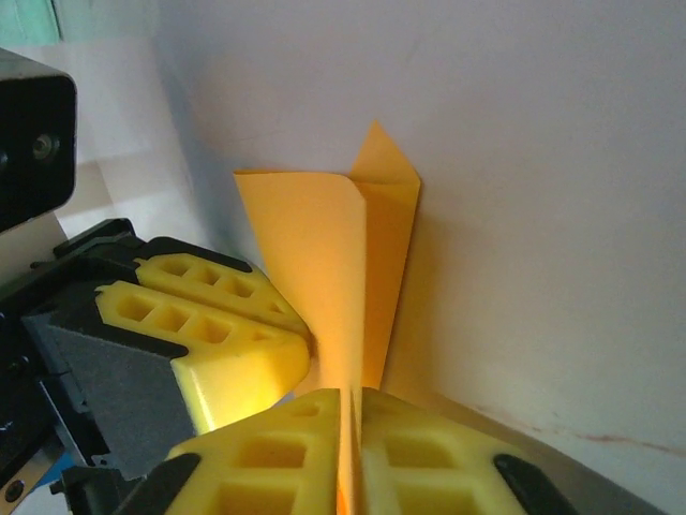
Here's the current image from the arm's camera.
**What's the camera's distance to the paper at x=327, y=258? Report lengths in inches.**
4.1 in.

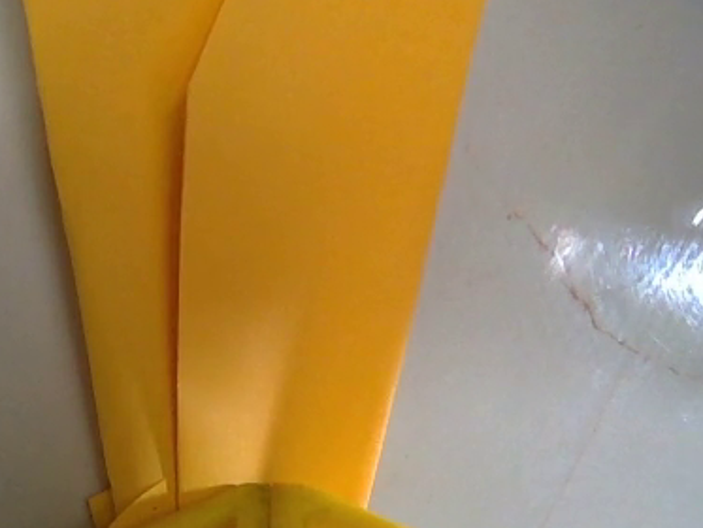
**What's the camera's distance to the paper at x=274, y=138? Report lengths in inches.**
3.2 in.

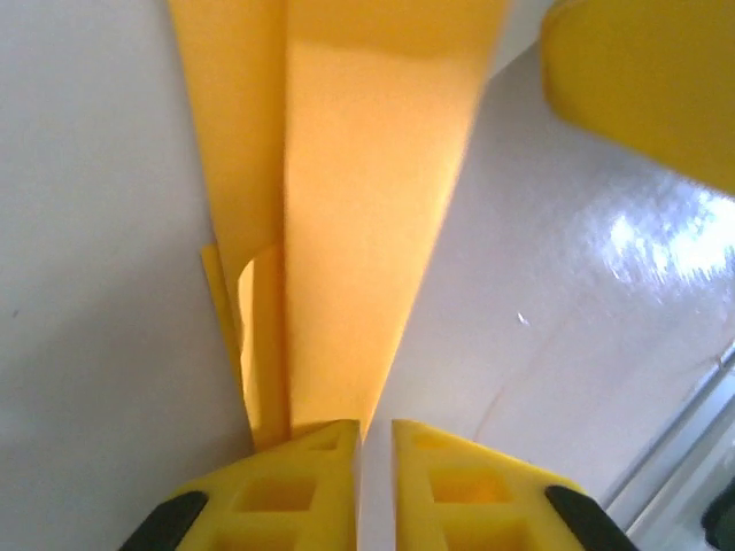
**What's the camera's distance to point x=171, y=161? Report lengths in inches.**
2.6 in.

